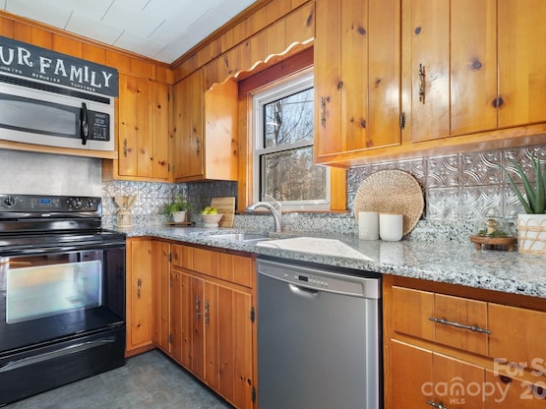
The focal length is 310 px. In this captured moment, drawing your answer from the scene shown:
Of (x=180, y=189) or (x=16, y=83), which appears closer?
(x=16, y=83)

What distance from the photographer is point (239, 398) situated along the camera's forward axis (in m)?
1.56

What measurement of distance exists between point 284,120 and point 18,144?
1.86m

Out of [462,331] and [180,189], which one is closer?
[462,331]

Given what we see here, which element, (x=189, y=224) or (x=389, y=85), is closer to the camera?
(x=389, y=85)

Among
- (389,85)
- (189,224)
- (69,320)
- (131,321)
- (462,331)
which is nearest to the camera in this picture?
(462,331)

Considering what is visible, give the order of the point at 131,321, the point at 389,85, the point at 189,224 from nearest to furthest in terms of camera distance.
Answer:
the point at 389,85 < the point at 131,321 < the point at 189,224

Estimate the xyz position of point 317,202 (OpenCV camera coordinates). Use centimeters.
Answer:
(31, -2, 212)

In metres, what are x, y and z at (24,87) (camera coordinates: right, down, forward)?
(-1.69, -0.80, 2.13)

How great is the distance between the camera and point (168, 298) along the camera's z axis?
2.21 metres

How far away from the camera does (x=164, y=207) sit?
9.86 ft

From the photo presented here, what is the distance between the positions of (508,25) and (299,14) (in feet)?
3.50

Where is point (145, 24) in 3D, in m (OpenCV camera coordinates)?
(-0.91, -1.28, 2.21)

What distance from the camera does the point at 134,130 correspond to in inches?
105

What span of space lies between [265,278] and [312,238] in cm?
44

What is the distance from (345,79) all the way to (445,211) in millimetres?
796

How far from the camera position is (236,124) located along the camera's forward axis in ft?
8.82

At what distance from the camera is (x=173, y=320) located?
216cm

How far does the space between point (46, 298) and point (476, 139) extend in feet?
7.85

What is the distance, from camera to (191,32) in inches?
91.8

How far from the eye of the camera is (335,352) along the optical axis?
106cm

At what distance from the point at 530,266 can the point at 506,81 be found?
0.63 metres

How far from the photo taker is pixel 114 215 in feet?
8.88
